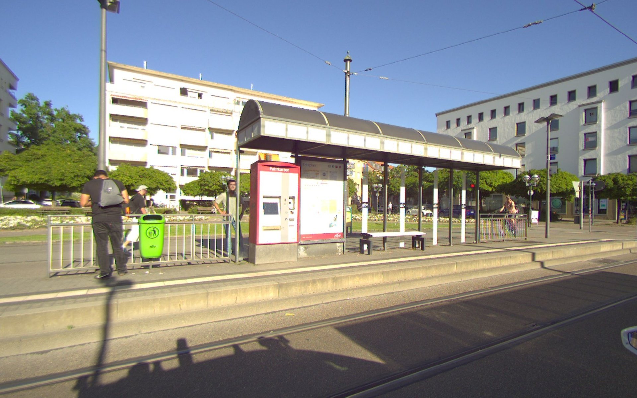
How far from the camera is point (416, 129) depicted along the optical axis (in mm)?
7603

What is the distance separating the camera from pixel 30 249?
855cm

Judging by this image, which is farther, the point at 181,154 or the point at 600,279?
the point at 181,154

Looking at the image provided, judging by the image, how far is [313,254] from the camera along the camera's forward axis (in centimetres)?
741

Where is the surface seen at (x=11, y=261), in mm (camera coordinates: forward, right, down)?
(6537, -6196, 1150)

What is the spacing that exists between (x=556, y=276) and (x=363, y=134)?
5094 millimetres

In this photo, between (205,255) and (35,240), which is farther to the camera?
(35,240)

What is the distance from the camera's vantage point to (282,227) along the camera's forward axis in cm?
653

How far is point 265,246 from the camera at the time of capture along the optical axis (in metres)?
6.33

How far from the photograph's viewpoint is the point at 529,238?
445 inches

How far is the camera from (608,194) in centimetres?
3221

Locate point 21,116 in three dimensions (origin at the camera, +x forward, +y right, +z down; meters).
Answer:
(57.63, -52.89, -14.42)

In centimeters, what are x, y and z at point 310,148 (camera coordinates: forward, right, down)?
(745, -24, -116)

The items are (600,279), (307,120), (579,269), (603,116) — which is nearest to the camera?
(307,120)

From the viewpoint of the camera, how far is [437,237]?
11791 millimetres

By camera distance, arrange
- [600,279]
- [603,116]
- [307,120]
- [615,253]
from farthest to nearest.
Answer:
[603,116]
[615,253]
[600,279]
[307,120]

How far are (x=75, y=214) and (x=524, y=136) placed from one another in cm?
5462

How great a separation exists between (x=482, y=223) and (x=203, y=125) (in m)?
40.0

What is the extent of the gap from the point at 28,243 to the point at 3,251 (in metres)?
2.29

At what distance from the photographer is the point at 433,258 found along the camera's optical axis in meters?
6.83

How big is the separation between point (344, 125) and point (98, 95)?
165 inches

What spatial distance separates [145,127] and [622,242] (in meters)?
48.7
